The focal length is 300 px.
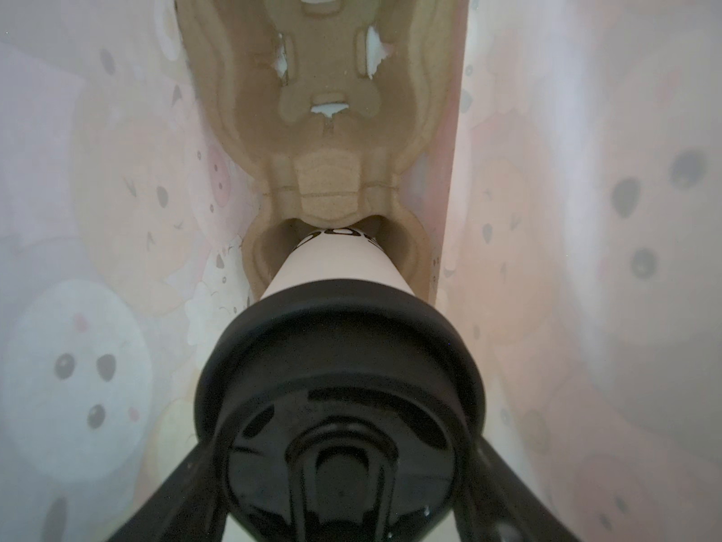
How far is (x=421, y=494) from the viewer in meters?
0.079

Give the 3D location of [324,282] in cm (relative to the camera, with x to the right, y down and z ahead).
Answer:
(-0.9, 0.2, 7.5)

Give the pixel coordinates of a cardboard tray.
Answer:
[329,188]

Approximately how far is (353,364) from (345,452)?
2.4 centimetres

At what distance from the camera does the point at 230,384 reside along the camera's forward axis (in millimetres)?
74

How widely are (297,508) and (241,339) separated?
0.134ft

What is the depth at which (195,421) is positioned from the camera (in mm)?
80

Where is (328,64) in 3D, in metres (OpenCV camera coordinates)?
(-0.016, -0.095, 0.143)

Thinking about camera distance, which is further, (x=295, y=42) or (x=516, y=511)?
(x=295, y=42)

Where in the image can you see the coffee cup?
(338, 263)

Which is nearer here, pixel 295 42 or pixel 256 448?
pixel 256 448

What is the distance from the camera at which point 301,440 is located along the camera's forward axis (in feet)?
0.232

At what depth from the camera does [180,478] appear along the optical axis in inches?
2.54

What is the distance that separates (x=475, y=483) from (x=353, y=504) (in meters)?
0.028

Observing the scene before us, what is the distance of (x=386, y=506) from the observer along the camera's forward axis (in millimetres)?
74

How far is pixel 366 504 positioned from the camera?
2.66 inches

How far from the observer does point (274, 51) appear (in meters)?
0.138
